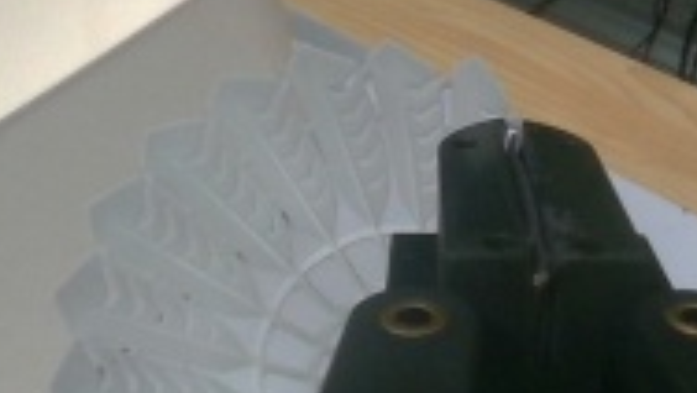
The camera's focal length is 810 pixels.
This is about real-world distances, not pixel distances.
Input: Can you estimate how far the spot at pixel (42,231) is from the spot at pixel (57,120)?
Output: Roughly 44 mm.
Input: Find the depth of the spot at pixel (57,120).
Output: Roughly 267 mm.
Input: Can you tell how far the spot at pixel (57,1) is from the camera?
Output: Roughly 442 mm.
